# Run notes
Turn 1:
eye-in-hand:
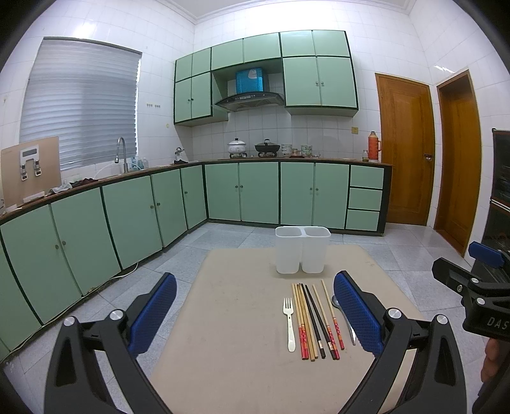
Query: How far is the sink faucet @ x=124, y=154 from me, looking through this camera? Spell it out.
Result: five feet
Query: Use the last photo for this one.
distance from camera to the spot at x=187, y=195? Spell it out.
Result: seven feet
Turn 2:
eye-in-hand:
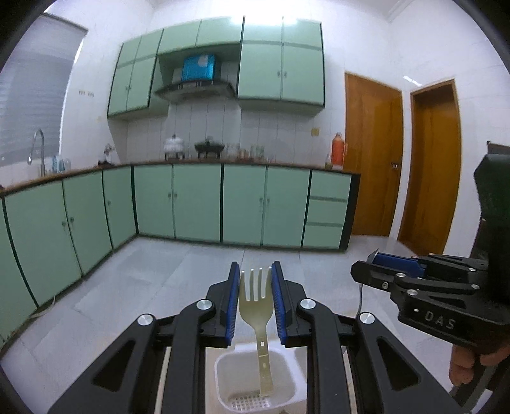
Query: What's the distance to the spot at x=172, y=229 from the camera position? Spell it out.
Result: six feet
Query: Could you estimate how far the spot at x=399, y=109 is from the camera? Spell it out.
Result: six feet
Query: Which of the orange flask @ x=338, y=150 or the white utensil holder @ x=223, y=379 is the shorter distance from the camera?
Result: the white utensil holder
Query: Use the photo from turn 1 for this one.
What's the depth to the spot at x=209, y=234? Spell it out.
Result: seven feet
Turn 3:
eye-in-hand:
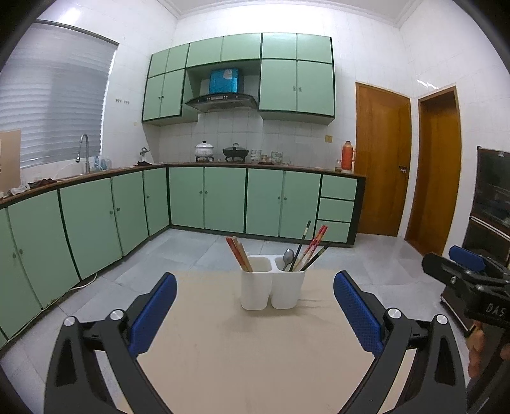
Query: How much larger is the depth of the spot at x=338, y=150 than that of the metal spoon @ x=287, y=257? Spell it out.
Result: six feet
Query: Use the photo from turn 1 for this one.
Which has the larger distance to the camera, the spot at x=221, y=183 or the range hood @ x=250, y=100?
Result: the spot at x=221, y=183
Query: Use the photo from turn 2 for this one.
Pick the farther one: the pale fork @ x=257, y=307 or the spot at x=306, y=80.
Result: the spot at x=306, y=80
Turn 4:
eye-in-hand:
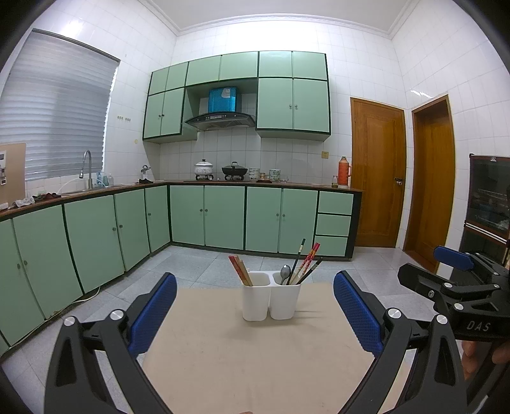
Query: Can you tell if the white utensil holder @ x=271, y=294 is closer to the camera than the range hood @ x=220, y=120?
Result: yes
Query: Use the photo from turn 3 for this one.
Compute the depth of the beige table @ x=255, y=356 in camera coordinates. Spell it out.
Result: one foot
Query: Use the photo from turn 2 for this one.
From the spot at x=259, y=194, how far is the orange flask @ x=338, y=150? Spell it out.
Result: three feet
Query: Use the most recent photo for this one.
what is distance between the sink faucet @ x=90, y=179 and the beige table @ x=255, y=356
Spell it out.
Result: six feet
